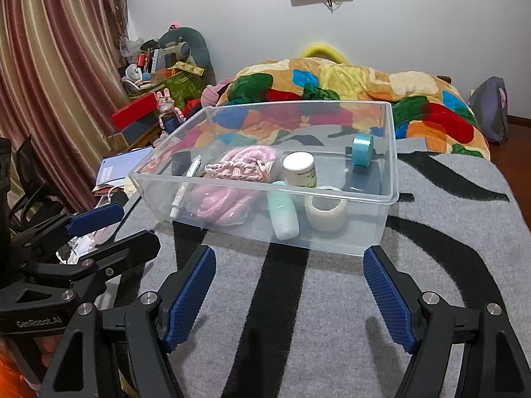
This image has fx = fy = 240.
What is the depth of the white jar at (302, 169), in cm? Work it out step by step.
True span ≈ 2.9 cm
Opposite edges: (283, 169), (315, 169)
Apparent span = 315 - 283 = 32 px
Depth = focal length * true span / apparent span = 240 * 2.9 / 32 = 21.8 cm
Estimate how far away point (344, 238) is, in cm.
17.7
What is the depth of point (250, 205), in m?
0.185
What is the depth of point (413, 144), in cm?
46.6
